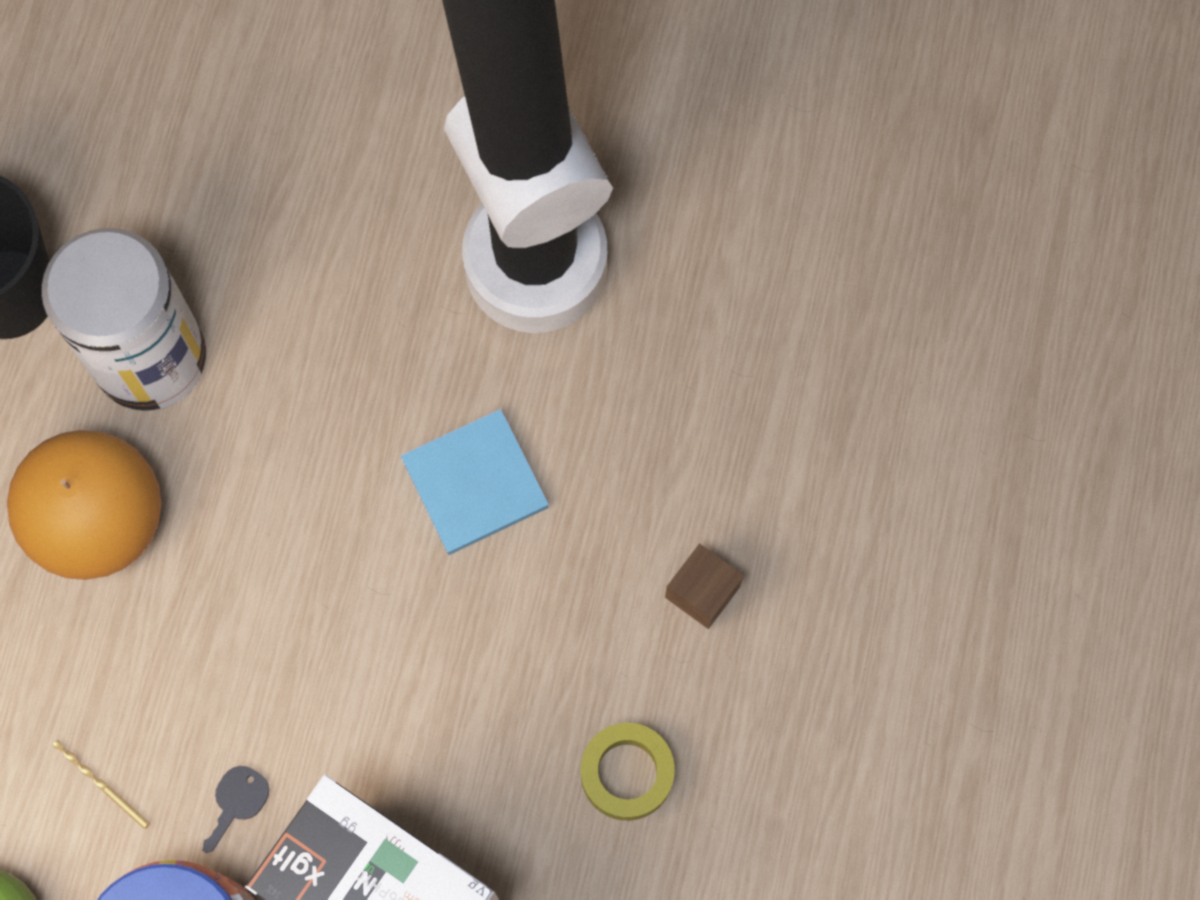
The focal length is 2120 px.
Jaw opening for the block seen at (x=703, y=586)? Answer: 3.2 centimetres.
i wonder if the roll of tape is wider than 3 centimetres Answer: Yes.
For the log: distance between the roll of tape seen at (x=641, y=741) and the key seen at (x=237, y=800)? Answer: 22.1 centimetres.
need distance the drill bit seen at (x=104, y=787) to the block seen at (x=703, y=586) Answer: 34.3 centimetres.
